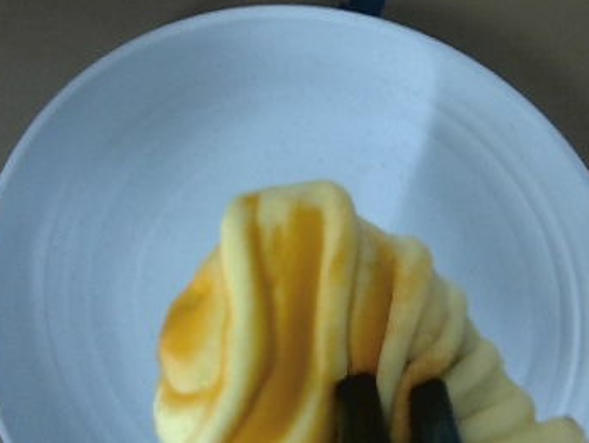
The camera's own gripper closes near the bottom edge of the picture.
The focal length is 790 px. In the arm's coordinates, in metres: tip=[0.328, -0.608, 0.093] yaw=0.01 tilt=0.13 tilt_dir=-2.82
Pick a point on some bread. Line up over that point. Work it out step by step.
Bread: pixel (297, 350)
Where the gripper would land: (410, 285)
Offset right in the image ≈ -0.017 m
Offset up in the image ≈ 0.021 m (measured in the arm's xy plane; from this camera angle, the point appears below the landing spot)
Image right, in the arm's axes = (cos(yaw), sin(yaw)) = (cos(0.01), sin(0.01)) = (1.000, 0.010)
Image up, in the arm's axes = (-sin(yaw), cos(yaw)) = (-0.010, 1.000)
Move = offset right × image right + offset up × image up = -0.017 × (1.000, 0.010) + 0.021 × (-0.010, 1.000) = (-0.017, 0.021) m
New position = tip + move = (0.328, -0.608) + (-0.017, 0.021) = (0.311, -0.587) m
Distance to move = √((-0.017)² + 0.021²) = 0.027 m
Lined up already (within 0.02 m)? 0.027 ≥ 0.02, so no
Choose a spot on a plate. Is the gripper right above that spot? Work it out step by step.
Plate: pixel (109, 229)
Where the gripper would land: (410, 285)
Offset right in the image ≈ -0.097 m
Offset up in the image ≈ 0.019 m
Image right, in the arm's axes = (cos(yaw), sin(yaw)) = (cos(0.01), sin(0.01)) = (1.000, 0.010)
Image up, in the arm's axes = (-sin(yaw), cos(yaw)) = (-0.010, 1.000)
Move = offset right × image right + offset up × image up = -0.097 × (1.000, 0.010) + 0.019 × (-0.010, 1.000) = (-0.097, 0.018) m
New position = tip + move = (0.328, -0.608) + (-0.097, 0.018) = (0.231, -0.590) m
Distance to move = √((-0.097)² + 0.018²) = 0.099 m
Lined up (within 0.02 m)? 0.099 ≥ 0.02, so no
